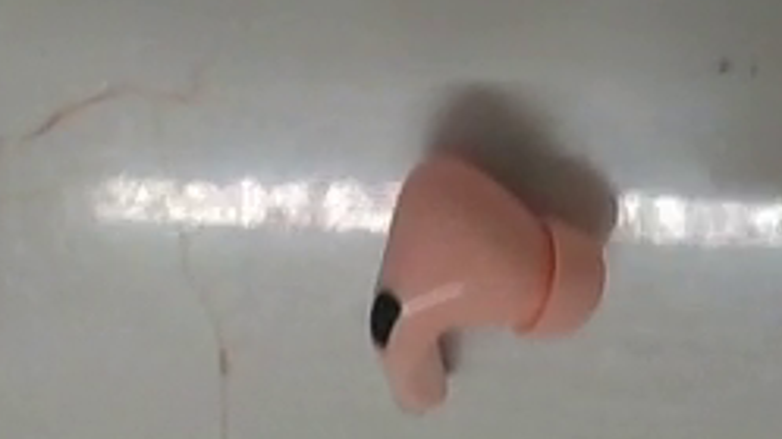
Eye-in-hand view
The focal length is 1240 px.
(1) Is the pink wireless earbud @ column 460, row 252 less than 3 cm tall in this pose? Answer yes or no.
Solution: Yes
